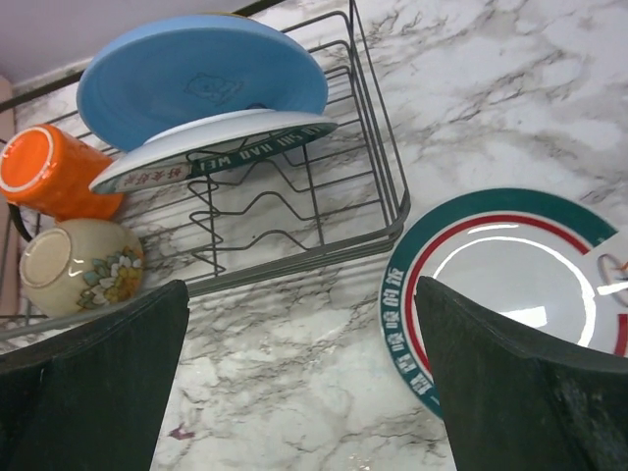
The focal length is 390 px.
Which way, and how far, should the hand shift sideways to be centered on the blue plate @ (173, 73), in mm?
left by 97 mm

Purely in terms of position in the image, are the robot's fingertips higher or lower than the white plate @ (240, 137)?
lower

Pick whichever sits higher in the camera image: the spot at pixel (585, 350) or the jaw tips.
the jaw tips

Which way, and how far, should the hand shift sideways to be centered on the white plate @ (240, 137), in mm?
left by 42 mm

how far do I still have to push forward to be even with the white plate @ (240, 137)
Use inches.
5.0 in

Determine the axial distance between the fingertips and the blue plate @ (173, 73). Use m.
0.191 m

